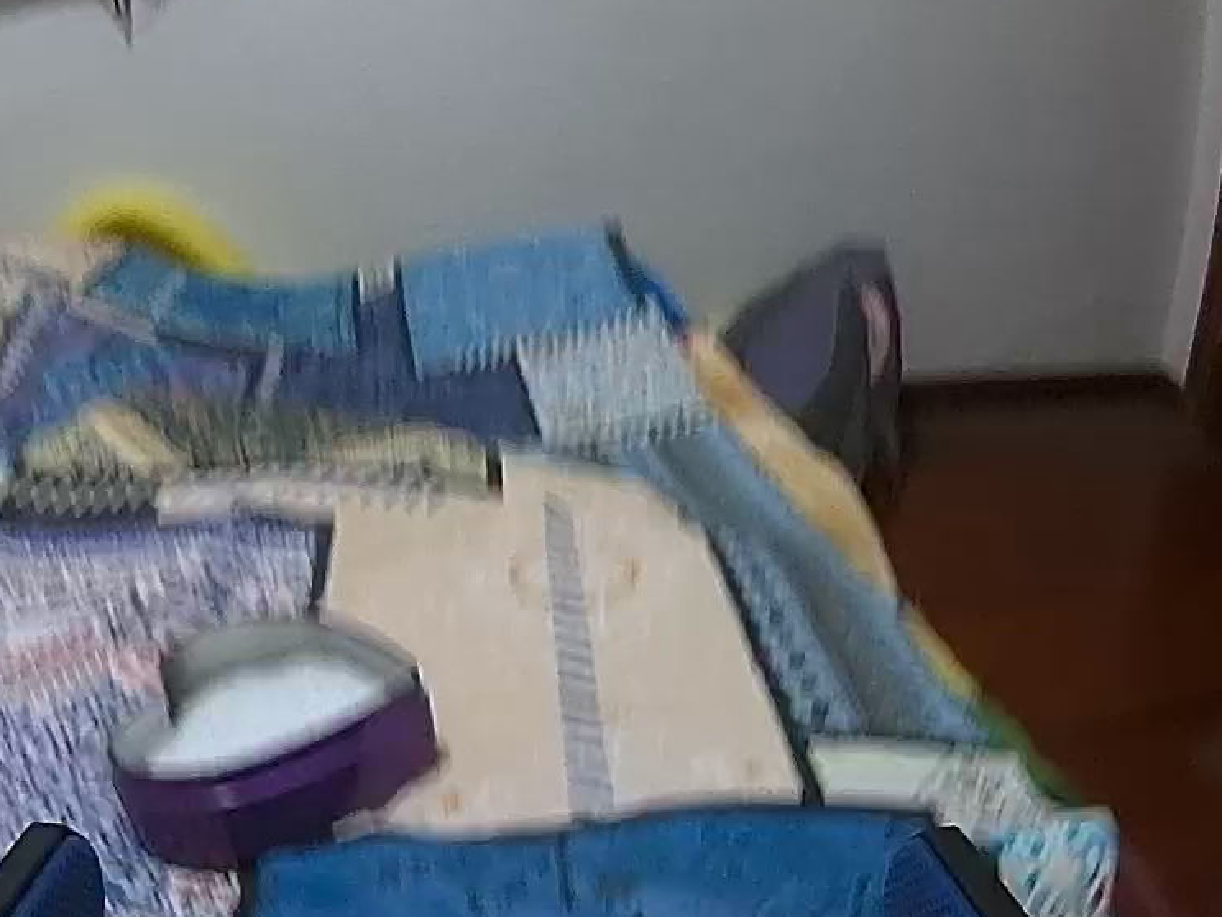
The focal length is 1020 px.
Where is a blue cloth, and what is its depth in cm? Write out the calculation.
Pixel: (475, 298)
Endpoints: (404, 320), (622, 269)
Size in the image = √((622 - 404)² + (320 - 269)²) = 224 px
Real size ≈ 19.5 cm
Depth = focal length · real size / size in the image = 1020 · 19.5 / 224 = 88.8 cm
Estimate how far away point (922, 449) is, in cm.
175.0
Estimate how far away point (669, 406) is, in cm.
70.9
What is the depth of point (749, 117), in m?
1.51
